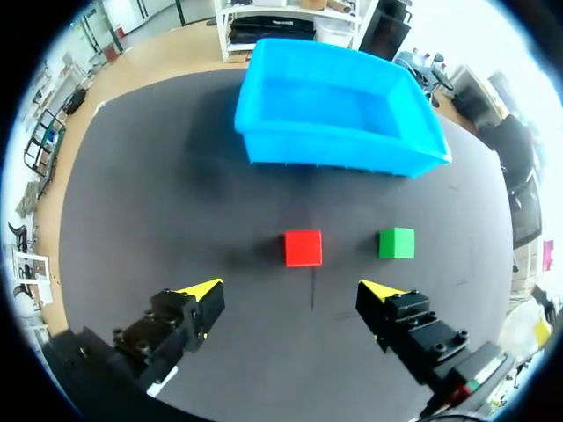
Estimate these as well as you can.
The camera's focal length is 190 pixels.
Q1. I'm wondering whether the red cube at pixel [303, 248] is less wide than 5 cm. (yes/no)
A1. yes

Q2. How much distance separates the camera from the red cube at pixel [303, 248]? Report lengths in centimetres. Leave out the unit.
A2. 15

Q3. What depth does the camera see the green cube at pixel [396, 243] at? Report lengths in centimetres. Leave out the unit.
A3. 16

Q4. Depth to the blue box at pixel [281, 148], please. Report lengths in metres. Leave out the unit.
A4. 0.16

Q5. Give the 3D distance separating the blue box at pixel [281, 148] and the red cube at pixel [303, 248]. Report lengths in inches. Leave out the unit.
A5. 4

